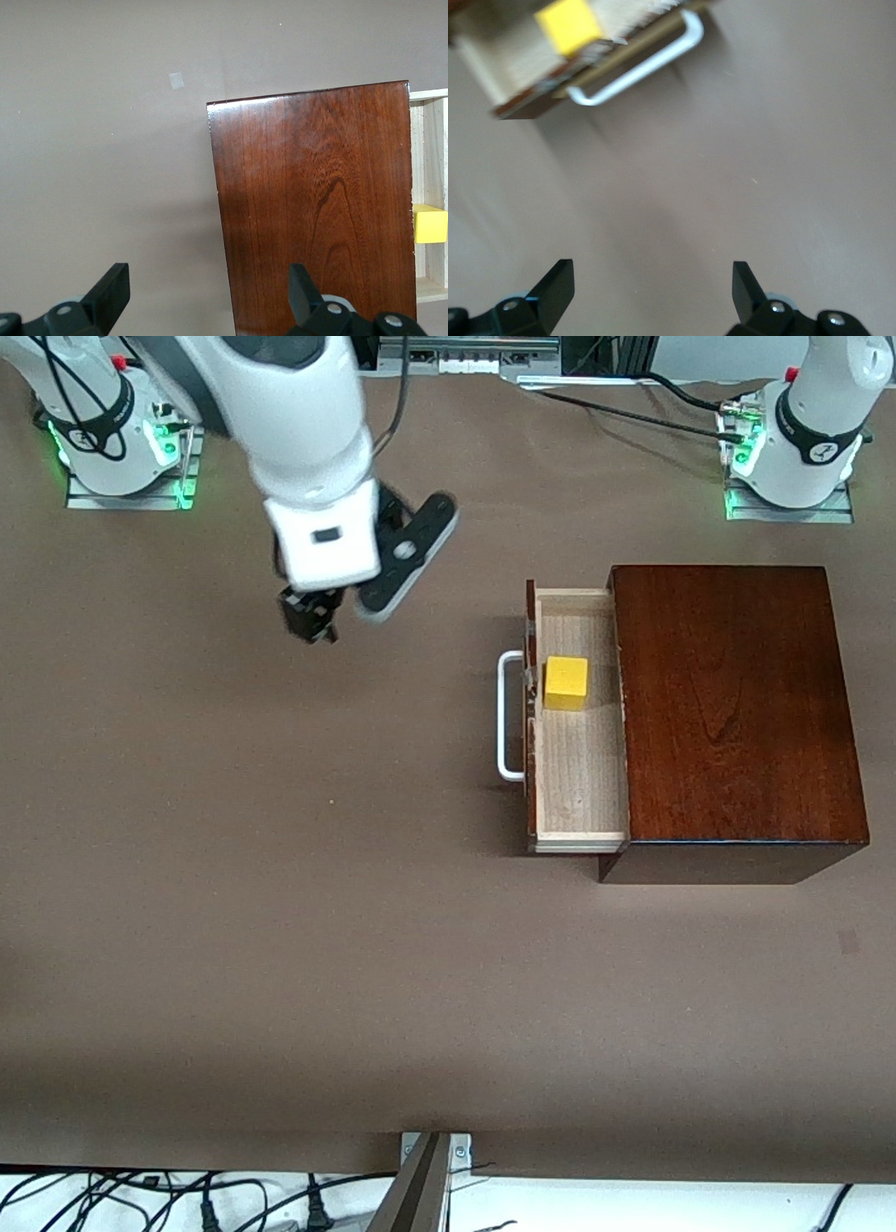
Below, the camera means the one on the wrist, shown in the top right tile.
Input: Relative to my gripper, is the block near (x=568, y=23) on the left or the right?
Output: left
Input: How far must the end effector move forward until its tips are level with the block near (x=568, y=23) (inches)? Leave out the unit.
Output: 6.0
